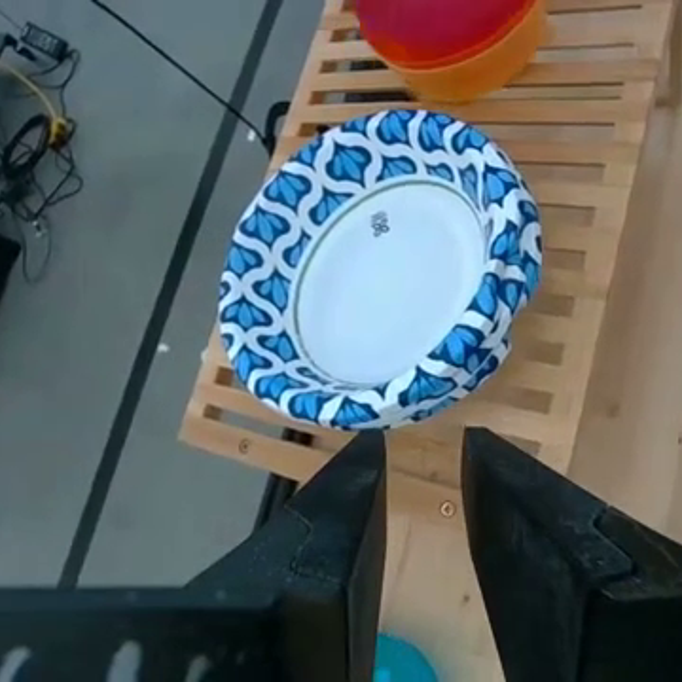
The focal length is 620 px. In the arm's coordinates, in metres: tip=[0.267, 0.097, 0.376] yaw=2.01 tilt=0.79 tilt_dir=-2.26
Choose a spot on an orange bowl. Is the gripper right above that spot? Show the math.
Orange bowl: at (474, 76)
Where the gripper would land: (610, 542)
Gap right in the picture ~ -0.029 m
Gap up in the picture ~ 0.256 m
Picture right, in the arm's axes = (cos(yaw), sin(yaw)) = (cos(2.01), sin(2.01)) = (-0.425, 0.905)
Picture up, in the arm's axes = (-sin(yaw), cos(yaw)) = (-0.905, -0.425)
Move = gap right * picture right + gap up * picture up = -0.029 * (-0.425, 0.905) + 0.256 * (-0.905, -0.425) = (-0.219, -0.135) m
Target = tip + move = (0.267, 0.097) + (-0.219, -0.135) = (0.048, -0.038) m
Distance to move = sqrt((-0.219)**2 + (-0.135)**2) = 0.257 m
Lined up (within 0.02 m)? 0.257 >= 0.02, so no
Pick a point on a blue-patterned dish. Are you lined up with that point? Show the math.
Blue-patterned dish: at (381, 277)
Where the gripper would land: (610, 542)
Gap right in the picture ~ -0.105 m
Gap up in the picture ~ 0.155 m
Picture right, in the arm's axes = (cos(yaw), sin(yaw)) = (cos(2.01), sin(2.01)) = (-0.425, 0.905)
Picture up, in the arm's axes = (-sin(yaw), cos(yaw)) = (-0.905, -0.425)
Move = gap right * picture right + gap up * picture up = -0.105 * (-0.425, 0.905) + 0.155 * (-0.905, -0.425) = (-0.096, -0.161) m
Target = tip + move = (0.267, 0.097) + (-0.096, -0.161) = (0.171, -0.064) m
Distance to move = sqrt((-0.096)**2 + (-0.161)**2) = 0.187 m
Lined up (within 0.02 m)? 0.187 >= 0.02, so no
